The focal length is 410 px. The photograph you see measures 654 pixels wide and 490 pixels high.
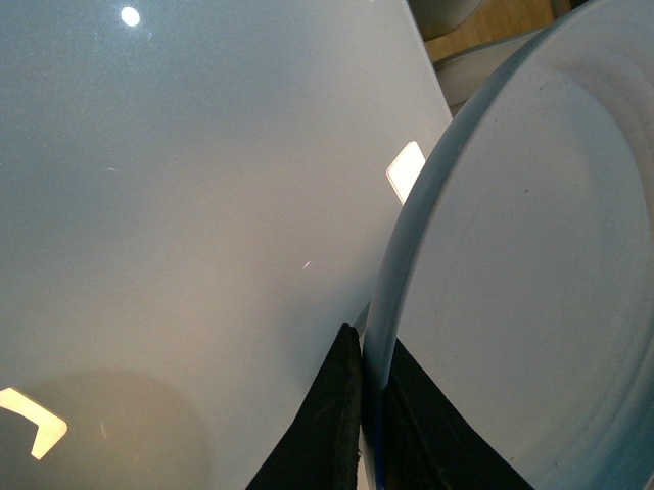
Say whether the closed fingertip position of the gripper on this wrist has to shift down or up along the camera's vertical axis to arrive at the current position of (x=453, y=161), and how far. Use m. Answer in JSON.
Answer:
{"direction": "up", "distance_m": 0.040}

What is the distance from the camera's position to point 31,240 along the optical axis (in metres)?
0.297

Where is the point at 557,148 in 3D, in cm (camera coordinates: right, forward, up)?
(7.7, 13.5, 3.4)

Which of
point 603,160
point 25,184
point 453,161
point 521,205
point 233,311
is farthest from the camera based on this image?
point 233,311

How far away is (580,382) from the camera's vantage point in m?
0.176

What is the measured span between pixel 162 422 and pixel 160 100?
11.09 inches

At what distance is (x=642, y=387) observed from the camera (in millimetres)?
190

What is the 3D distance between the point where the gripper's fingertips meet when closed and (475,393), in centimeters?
5.9

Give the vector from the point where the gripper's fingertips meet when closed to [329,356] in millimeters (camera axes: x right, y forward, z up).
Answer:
(-8, -18, -1)

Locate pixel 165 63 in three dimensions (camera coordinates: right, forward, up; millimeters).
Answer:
(-141, 353, 163)

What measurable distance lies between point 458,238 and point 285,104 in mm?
358

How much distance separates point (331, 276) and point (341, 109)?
19.5cm

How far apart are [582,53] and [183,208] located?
1.049 feet

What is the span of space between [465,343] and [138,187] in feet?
1.000

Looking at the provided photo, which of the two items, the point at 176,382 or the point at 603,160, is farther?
the point at 176,382

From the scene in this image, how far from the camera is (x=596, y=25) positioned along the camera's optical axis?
110mm

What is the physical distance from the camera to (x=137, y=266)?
342 mm

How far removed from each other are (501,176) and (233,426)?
14.58 inches

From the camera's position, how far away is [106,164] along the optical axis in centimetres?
32.6

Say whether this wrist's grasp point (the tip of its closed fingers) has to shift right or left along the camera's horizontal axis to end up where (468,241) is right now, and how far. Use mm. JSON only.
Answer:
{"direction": "right", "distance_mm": 33}

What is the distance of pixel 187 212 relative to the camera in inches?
14.46

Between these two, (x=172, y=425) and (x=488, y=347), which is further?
(x=172, y=425)

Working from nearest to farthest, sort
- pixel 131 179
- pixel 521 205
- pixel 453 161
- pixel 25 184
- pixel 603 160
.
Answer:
pixel 453 161 < pixel 521 205 < pixel 603 160 < pixel 25 184 < pixel 131 179

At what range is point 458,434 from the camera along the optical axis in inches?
2.61

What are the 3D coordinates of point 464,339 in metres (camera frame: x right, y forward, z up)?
(0.043, 0.127, -0.028)

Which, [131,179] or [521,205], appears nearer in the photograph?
[521,205]

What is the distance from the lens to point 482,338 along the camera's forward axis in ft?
0.432
